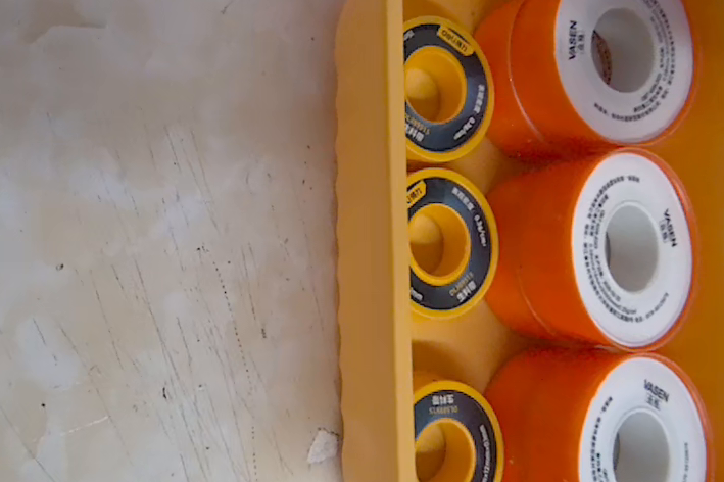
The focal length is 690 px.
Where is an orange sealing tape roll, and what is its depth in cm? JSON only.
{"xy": [602, 418], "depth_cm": 24.0}
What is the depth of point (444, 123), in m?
0.267
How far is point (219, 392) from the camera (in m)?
0.246
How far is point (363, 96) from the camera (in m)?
0.229
